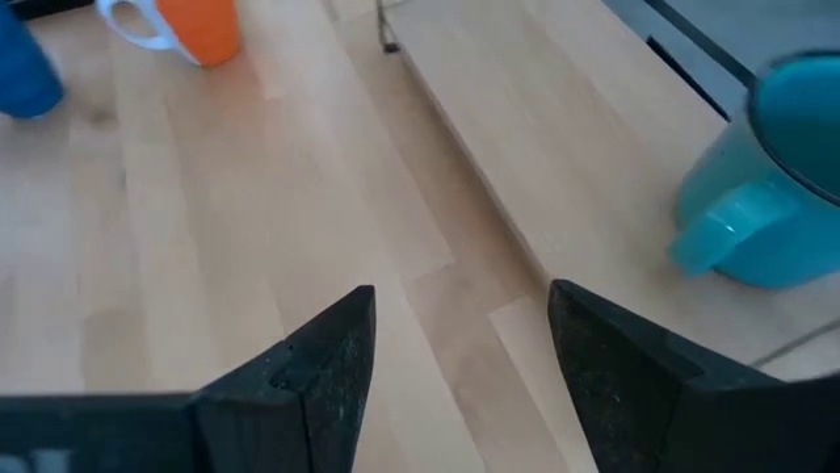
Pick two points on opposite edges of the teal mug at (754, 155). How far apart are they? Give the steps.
Physical size ≈ 12.0 cm
Opposite edges: (754, 84), (754, 285)
Apparent size = 285 - 84 = 201 px
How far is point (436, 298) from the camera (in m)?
0.322
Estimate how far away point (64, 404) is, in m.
0.035
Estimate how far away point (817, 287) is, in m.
0.273
